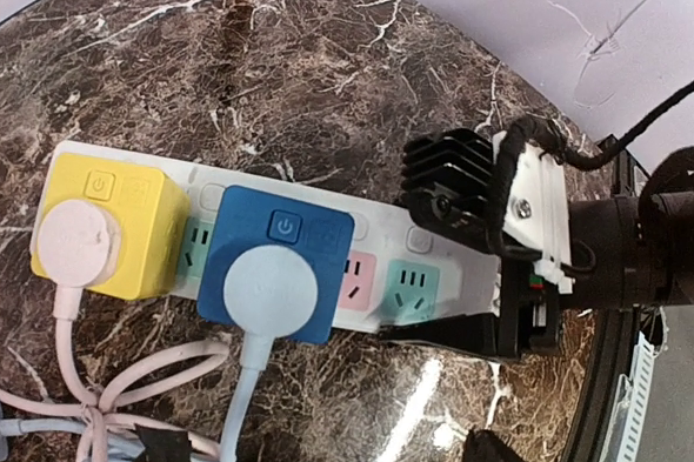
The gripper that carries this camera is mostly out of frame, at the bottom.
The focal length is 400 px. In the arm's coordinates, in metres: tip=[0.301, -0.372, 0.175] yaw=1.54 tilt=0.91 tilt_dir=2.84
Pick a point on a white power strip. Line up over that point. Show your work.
White power strip: at (414, 276)
Going straight down, the gripper lands at: (252, 437)
Offset right in the picture ≈ 0.083 m
Offset up in the picture ≈ 0.094 m
Picture right, in the arm's axes = (cos(yaw), sin(yaw)) = (cos(1.54), sin(1.54)) = (0.031, 1.000)
Picture up, in the arm's axes = (-sin(yaw), cos(yaw)) = (-1.000, 0.031)
Move = offset right × picture right + offset up × picture up = 0.083 × (0.031, 1.000) + 0.094 × (-1.000, 0.031) = (-0.091, 0.086) m
New position = tip + move = (0.301, -0.372) + (-0.091, 0.086) = (0.210, -0.286) m
Distance to move = √((-0.091)² + 0.086²) = 0.125 m
Lined up to begin with (within 0.02 m)? 0.125 ≥ 0.02, so no
